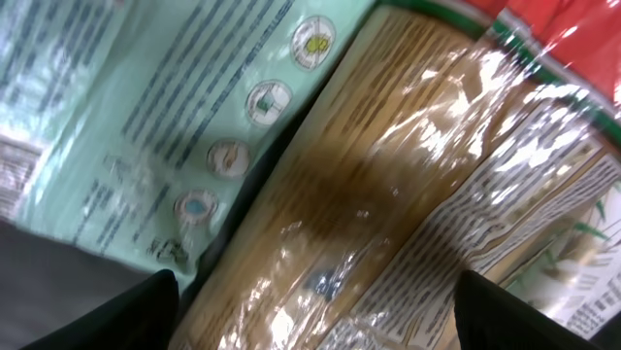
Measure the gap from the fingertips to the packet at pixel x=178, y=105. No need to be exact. roughly 6 centimetres
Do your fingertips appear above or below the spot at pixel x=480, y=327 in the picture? above
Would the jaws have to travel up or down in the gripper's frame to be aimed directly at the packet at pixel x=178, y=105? up
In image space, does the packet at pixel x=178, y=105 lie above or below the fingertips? above
